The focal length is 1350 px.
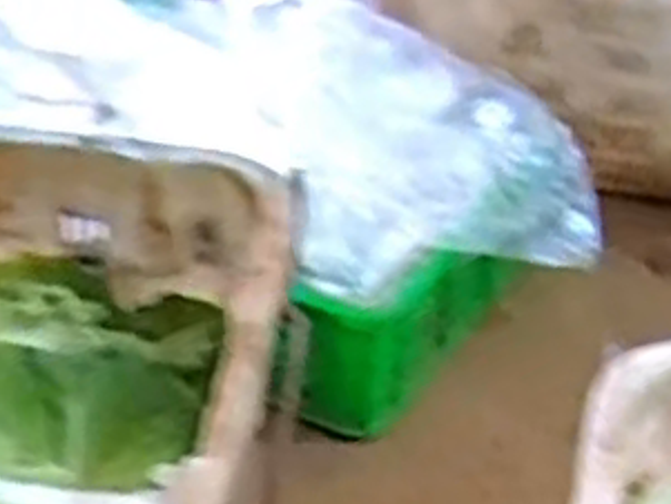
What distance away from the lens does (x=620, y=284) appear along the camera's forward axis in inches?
54.46

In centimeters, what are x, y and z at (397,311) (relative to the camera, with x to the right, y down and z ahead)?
(5.4, 5.1, 116.2)

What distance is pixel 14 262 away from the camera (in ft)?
3.17

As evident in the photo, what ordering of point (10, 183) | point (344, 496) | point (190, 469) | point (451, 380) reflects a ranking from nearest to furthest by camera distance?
point (190, 469) < point (10, 183) < point (344, 496) < point (451, 380)

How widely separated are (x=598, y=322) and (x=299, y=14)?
445 mm

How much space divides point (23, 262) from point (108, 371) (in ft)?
0.62

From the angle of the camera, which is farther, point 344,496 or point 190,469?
point 344,496

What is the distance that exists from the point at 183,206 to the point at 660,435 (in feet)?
1.13

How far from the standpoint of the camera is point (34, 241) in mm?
965

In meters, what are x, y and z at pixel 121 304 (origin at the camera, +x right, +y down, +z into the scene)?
(-0.152, 0.037, 0.973)

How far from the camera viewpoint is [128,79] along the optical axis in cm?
139.2

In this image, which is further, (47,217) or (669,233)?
(669,233)

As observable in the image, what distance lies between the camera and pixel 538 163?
4.237ft

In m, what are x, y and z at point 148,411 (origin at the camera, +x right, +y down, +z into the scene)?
(-0.112, 0.096, 0.818)

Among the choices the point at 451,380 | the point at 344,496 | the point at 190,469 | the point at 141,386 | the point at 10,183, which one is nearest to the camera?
the point at 190,469

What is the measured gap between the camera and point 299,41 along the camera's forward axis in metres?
1.34

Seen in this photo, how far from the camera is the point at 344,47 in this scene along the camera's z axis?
1305mm

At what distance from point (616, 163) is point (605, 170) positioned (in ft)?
0.07

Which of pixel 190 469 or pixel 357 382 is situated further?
pixel 357 382

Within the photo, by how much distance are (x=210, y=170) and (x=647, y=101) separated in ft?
2.23

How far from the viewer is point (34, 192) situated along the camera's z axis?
0.94 m

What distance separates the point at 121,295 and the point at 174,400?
0.547ft

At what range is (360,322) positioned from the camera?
1148 mm
